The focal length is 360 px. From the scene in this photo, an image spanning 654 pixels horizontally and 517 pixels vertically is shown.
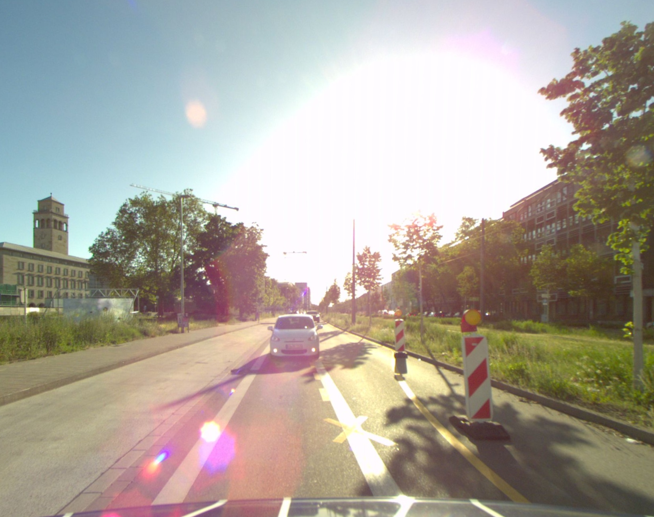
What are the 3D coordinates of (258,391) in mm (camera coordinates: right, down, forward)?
(-1470, 2822, 7322)

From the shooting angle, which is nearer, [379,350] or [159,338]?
[379,350]

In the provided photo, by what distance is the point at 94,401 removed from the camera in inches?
240

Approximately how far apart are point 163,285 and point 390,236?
2368 inches

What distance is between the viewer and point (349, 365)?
10.9 m

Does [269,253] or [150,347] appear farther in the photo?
[269,253]

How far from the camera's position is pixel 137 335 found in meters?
16.1

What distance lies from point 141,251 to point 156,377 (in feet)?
177

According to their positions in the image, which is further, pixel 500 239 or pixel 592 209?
pixel 500 239

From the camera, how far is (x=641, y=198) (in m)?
6.44

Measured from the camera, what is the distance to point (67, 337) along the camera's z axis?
1100 cm

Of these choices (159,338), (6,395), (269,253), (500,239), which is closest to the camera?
(6,395)

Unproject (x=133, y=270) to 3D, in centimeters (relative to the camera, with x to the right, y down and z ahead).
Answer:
(-3152, 186, 5628)

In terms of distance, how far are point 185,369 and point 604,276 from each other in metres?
44.6

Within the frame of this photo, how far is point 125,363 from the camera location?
31.5 ft

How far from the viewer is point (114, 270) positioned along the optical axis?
54.4 m

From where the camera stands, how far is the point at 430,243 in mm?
15213

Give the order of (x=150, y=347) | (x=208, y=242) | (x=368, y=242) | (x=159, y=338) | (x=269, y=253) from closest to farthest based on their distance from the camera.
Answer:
(x=150, y=347), (x=159, y=338), (x=368, y=242), (x=269, y=253), (x=208, y=242)

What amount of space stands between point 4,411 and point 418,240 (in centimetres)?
1394

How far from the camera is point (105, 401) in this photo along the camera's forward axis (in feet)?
20.0

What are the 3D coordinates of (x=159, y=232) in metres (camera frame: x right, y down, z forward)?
(-26.67, -4.00, 56.08)

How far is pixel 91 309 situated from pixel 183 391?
18789mm

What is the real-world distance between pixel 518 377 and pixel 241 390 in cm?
570
